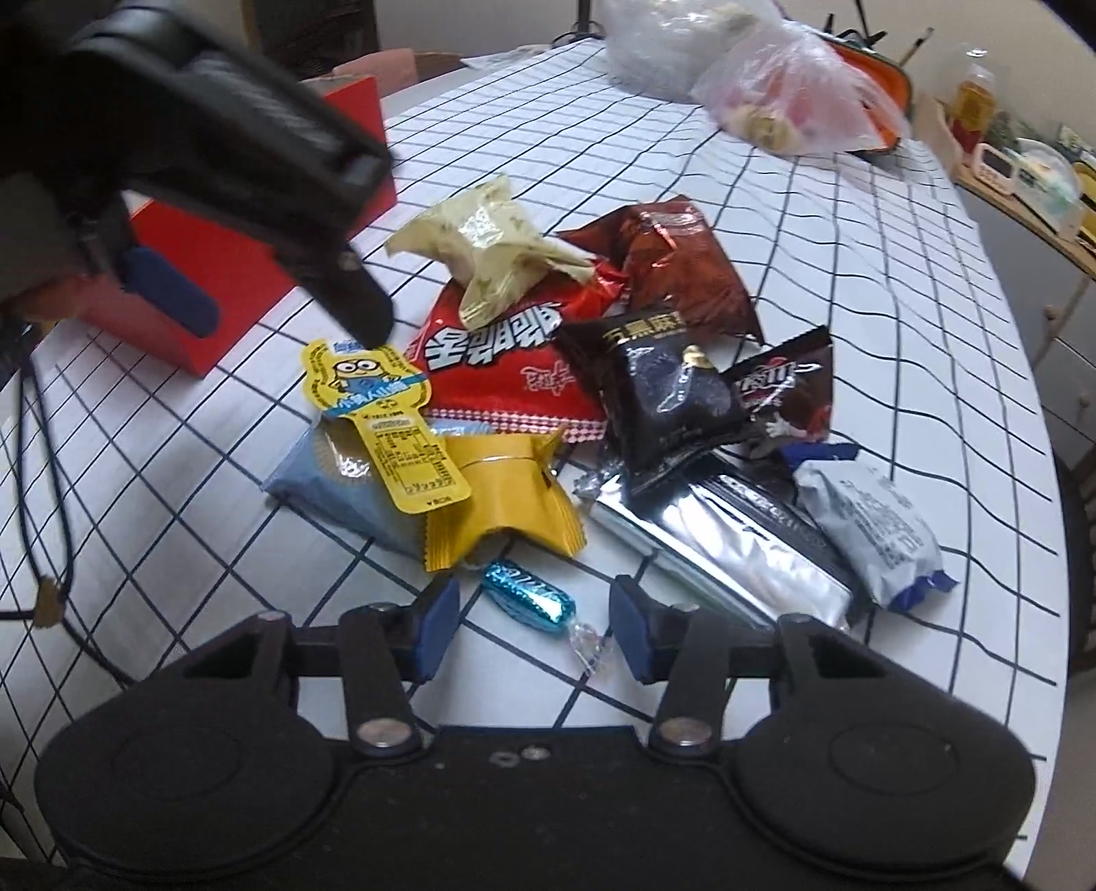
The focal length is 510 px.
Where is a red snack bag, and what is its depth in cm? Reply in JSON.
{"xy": [504, 375], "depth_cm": 20.4}
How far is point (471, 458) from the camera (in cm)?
17.9
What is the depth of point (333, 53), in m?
2.309
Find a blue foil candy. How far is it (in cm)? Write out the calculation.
Pixel: (527, 598)
Endpoints: (483, 572), (571, 624)
Size in the image = sqrt((571 - 483)^2 + (624 - 572)^2) = 102 px
Actual size ≈ 3.4 cm
Distance from the camera = focal length * actual size / size in the image = 510 * 3.4 / 102 = 17.0 cm
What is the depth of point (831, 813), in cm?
3.8
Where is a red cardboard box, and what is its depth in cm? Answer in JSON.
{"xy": [233, 267], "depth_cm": 23.4}
